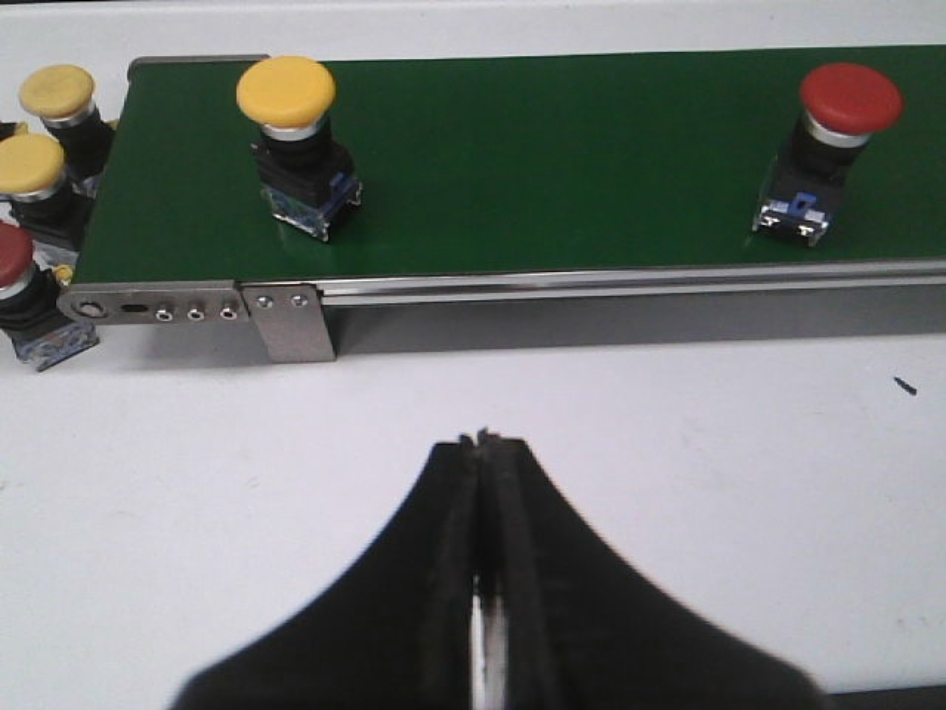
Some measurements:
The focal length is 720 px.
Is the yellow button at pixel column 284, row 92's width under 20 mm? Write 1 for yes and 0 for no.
0
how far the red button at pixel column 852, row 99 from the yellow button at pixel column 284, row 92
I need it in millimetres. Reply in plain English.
approx 230 mm
